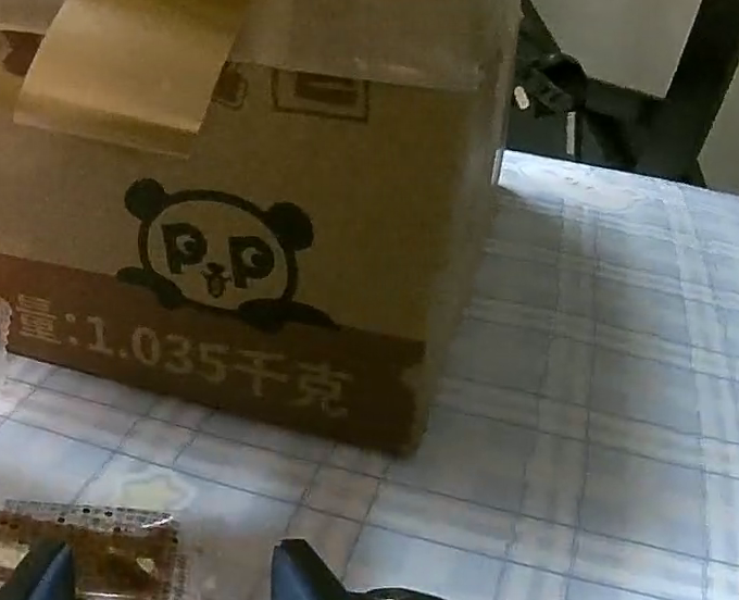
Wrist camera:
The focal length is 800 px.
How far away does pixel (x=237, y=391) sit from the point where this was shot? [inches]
Around 8.3in.
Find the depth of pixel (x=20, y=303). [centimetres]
About 21.9cm from the camera.
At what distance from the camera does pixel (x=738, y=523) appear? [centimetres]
19.9cm.
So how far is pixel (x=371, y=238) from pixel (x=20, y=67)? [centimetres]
~9.3cm
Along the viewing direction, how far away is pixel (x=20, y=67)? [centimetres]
I'd say 17.7cm.
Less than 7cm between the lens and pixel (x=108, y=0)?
no
